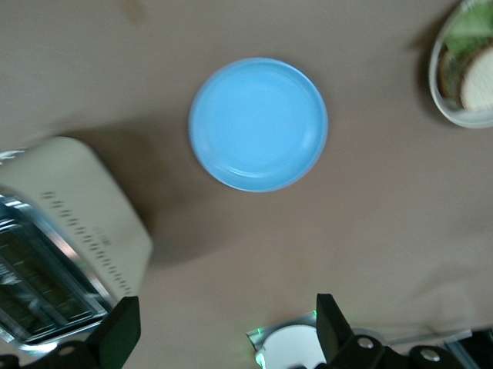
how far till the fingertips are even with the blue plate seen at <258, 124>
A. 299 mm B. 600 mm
A

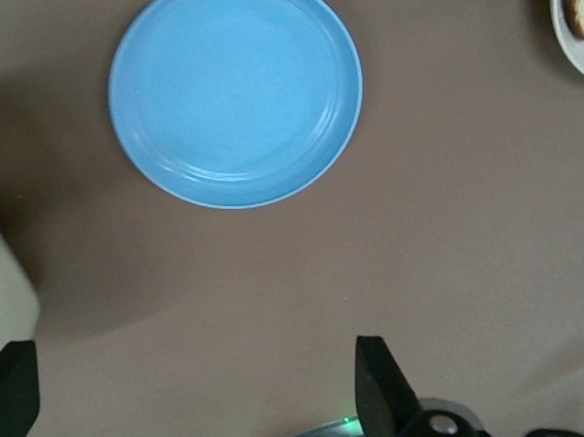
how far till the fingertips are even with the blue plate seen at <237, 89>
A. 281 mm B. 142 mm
A

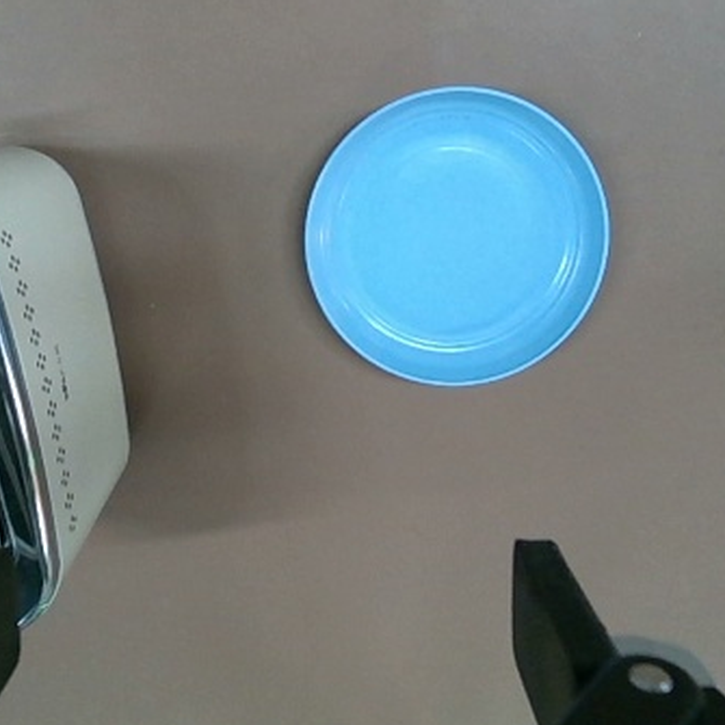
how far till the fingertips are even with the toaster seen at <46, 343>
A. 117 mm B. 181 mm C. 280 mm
C

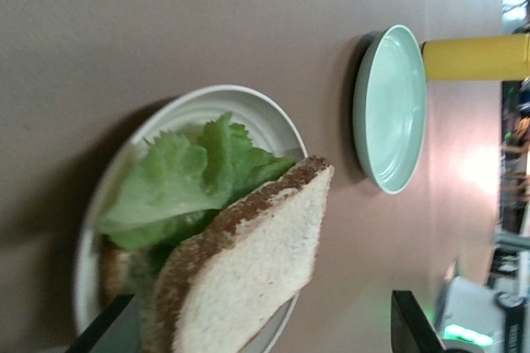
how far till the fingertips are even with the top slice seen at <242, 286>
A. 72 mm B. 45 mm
A

